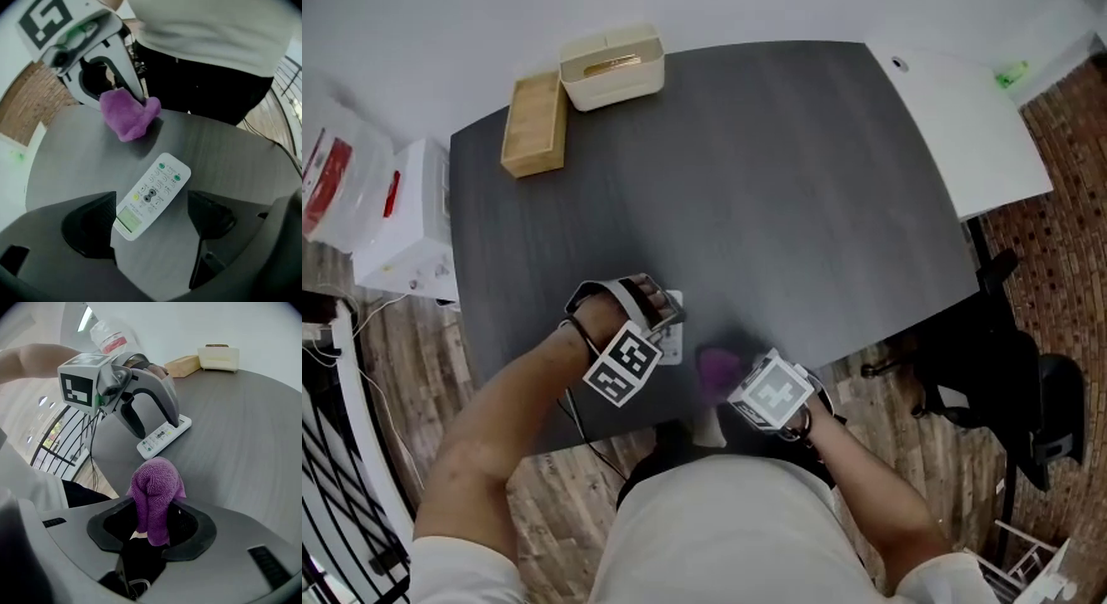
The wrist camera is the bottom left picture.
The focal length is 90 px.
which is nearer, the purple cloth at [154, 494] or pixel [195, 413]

The purple cloth at [154, 494]

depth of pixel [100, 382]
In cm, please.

Around 8.3 cm

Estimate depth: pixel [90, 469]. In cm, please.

Around 146.2 cm

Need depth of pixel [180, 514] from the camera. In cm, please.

Around 6.6 cm

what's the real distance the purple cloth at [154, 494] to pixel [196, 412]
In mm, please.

Around 227 mm

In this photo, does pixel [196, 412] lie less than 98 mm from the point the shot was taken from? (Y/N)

N

